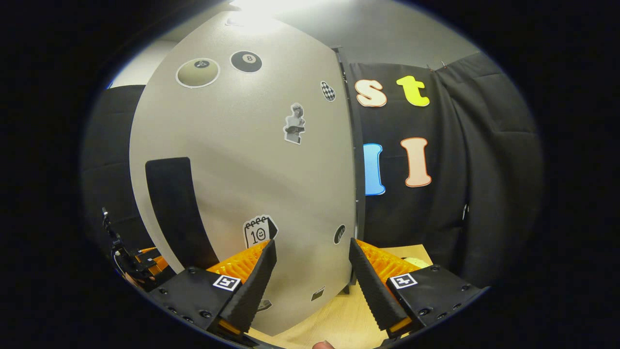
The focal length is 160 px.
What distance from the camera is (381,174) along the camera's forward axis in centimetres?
79.8

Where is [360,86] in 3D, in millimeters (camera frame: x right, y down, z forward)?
(337, -703, 838)

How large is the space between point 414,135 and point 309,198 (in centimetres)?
86.4

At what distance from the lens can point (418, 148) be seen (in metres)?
0.732

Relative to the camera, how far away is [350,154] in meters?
0.324

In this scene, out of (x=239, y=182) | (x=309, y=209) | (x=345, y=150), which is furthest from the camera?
(x=345, y=150)

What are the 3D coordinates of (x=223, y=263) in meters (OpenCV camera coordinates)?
(-0.066, 0.073, 0.086)

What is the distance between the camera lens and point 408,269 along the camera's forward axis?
0.242 feet

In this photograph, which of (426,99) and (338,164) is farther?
(426,99)

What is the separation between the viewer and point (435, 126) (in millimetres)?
684

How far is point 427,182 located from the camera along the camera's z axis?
71.2 centimetres

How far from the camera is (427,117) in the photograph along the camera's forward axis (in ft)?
2.312

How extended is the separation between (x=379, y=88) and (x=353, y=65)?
0.345m

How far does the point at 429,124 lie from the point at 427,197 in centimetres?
51.4

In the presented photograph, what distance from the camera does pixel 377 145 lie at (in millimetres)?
807

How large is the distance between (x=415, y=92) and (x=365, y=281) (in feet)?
3.968

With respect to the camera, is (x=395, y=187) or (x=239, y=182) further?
(x=395, y=187)

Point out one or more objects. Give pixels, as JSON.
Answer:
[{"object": "cabinet door", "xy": [252, 169]}]
